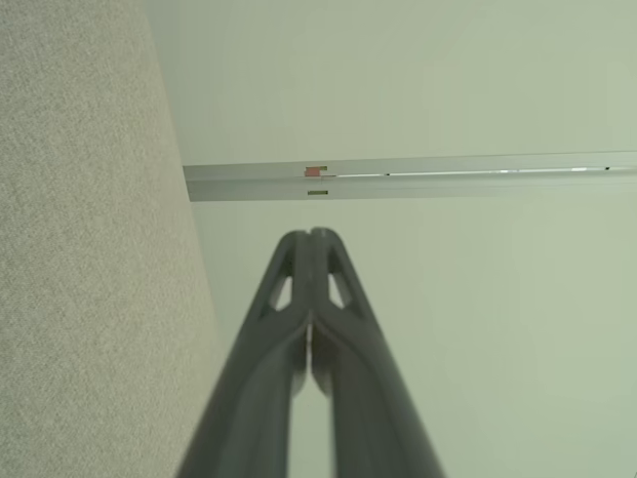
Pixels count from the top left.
Q: camera to the spot at pixel x=262, y=84 distance pls
Tell me briefly.
A: Depth: 731 millimetres.
Q: Next, the distance between the spot at pixel x=203, y=364 and the spot at pixel x=370, y=127. Tell me briefly.
A: 436 millimetres or so.
Q: distance from camera to the spot at pixel x=141, y=242? Tell me briefly.
A: That's 355 millimetres.
Q: The spot at pixel x=48, y=16 is how far from the camera? Tell me briefly.
A: It's roughly 239 millimetres from the lens.
Q: What's farther from the viewpoint: the spot at pixel x=227, y=92 or the spot at pixel x=203, y=364? Tell me briefly.
A: The spot at pixel x=227, y=92.
